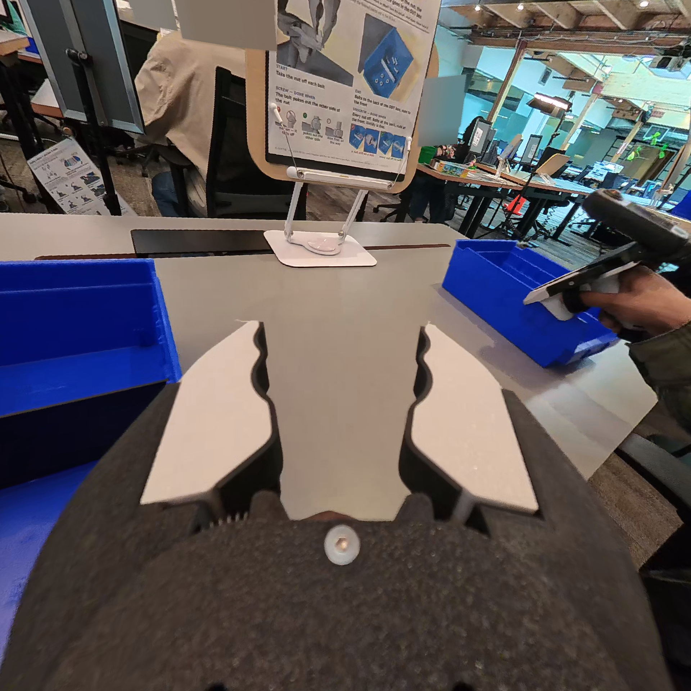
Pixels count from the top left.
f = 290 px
depth at the surface at (280,408):
0.315 metres
depth of the surface at (323,424):
0.314 metres
the surface at (140,191) compared to the surface at (185,492), nearer:
the surface at (185,492)
measured depth of the surface at (319,585):
0.045 metres
measured depth of the surface at (637,375):
0.539 metres
